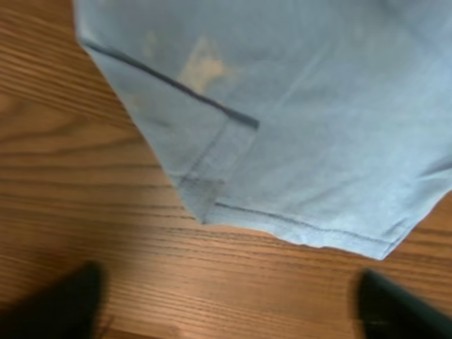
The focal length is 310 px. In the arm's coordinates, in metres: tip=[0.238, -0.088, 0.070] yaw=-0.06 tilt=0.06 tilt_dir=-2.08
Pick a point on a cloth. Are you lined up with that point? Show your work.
Cloth: at (322, 108)
Where the gripper would land: (233, 159)
Offset right in the picture ≈ 0.042 m
Offset up in the picture ≈ 0.030 m
Picture right, in the arm's axes = (cos(yaw), sin(yaw)) = (cos(-0.06), sin(-0.06)) = (0.998, -0.060)
Picture up, in the arm's axes = (-sin(yaw), cos(yaw)) = (0.060, 0.998)
Move = offset right × picture right + offset up × picture up = 0.042 × (0.998, -0.060) + 0.030 × (0.060, 0.998) = (0.044, 0.027) m
Target = tip + move = (0.238, -0.088) + (0.044, 0.027) = (0.282, -0.061) m
Length of the move = √(0.044² + 0.027²) = 0.052 m
Lined up (within 0.02 m)? 0.052 ≥ 0.02, so no
